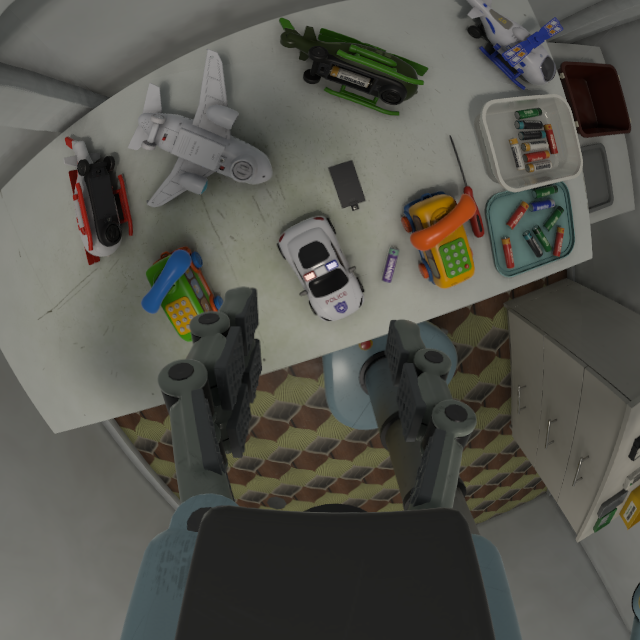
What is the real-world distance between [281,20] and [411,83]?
0.641ft

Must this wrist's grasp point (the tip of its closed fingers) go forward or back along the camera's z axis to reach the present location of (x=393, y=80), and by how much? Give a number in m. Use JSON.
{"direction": "forward", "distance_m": 0.173}

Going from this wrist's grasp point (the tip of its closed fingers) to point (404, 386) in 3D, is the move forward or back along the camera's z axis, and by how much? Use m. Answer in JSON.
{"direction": "back", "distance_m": 0.031}

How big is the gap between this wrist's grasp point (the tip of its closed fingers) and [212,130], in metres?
0.334

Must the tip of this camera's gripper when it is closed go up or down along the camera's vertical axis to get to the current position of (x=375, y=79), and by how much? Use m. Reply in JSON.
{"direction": "up", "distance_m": 0.301}

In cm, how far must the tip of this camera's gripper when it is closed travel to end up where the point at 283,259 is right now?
33.2

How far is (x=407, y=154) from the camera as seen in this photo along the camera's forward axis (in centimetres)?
40.8

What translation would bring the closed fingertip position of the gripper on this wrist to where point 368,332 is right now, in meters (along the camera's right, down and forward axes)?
(0.073, 0.009, 0.361)

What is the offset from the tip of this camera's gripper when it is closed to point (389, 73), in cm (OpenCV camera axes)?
(7.7, -28.9, 15.4)

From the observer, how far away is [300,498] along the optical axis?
1.718m

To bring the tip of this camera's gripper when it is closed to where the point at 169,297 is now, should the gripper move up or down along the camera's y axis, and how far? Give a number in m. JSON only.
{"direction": "up", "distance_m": 0.040}

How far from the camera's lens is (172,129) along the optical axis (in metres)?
0.322

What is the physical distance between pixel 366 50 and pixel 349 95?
0.243ft

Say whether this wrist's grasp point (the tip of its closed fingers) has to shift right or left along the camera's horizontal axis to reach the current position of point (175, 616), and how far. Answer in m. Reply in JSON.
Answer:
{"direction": "left", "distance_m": 0.023}

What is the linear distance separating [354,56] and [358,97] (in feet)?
0.262

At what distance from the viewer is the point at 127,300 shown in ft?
1.545

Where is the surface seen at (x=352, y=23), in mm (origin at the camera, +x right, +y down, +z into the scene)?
(45, -410, 330)

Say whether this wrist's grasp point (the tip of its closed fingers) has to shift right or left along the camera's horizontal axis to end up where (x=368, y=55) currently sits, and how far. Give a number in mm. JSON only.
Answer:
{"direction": "right", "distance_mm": 55}

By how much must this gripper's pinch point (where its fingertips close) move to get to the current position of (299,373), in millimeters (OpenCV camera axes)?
(-88, 216, 1249)

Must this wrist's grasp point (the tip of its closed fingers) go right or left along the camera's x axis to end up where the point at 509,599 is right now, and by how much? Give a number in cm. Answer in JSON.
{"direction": "right", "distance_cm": 3.0}
